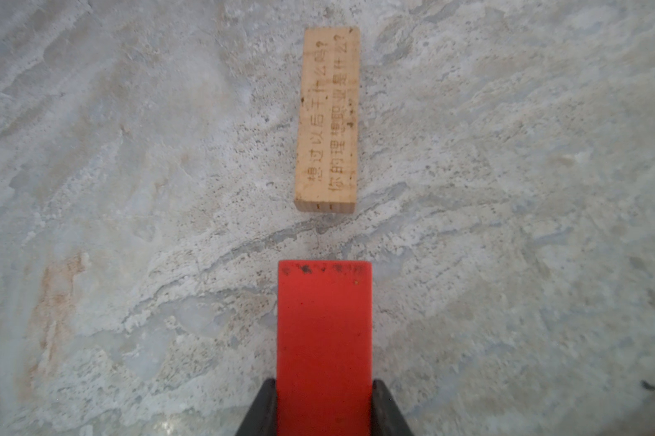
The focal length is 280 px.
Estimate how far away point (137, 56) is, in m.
0.14
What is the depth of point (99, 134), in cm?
13.7
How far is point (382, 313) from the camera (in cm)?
11.6
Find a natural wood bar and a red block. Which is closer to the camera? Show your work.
Natural wood bar: at (327, 119), depth ≈ 11.7 cm
Red block: at (323, 332), depth ≈ 8.9 cm
Compare the depths: 8.9 < 11.7
Answer: red block
